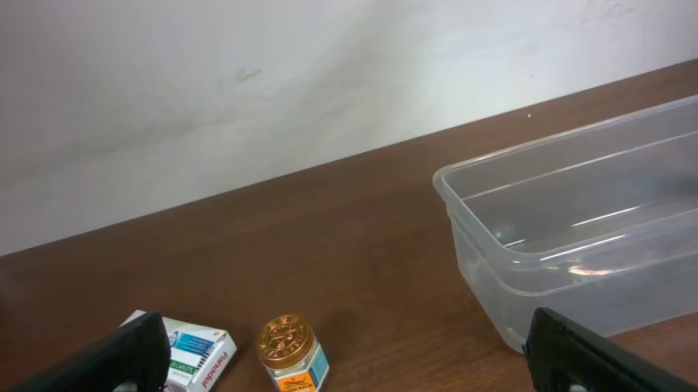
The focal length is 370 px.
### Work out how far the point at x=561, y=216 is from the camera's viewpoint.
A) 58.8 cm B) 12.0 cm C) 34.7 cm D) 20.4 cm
C

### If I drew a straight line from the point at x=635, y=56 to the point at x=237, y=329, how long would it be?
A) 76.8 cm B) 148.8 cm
A

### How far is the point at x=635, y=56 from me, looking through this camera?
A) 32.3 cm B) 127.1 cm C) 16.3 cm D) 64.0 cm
D

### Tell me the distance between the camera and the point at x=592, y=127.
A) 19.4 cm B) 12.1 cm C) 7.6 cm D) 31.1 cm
D

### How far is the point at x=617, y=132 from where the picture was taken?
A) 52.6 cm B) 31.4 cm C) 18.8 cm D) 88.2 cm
B

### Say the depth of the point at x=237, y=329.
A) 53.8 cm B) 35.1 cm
B

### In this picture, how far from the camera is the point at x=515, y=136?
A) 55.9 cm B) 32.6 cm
A

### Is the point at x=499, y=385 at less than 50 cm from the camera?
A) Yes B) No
A

